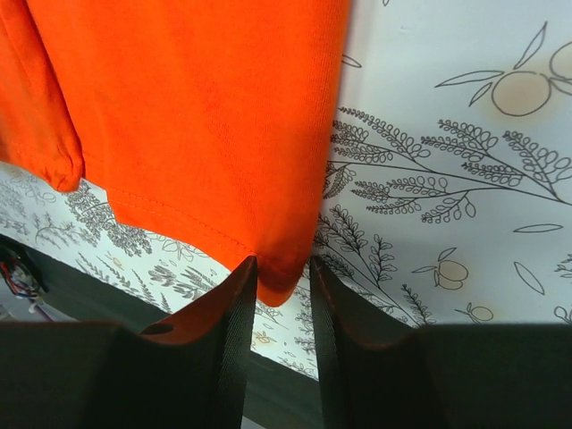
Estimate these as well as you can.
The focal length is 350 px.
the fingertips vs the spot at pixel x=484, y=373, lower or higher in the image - higher
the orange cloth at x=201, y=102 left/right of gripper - left
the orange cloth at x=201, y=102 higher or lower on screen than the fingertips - higher
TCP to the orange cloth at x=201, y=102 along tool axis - 3.1 centimetres
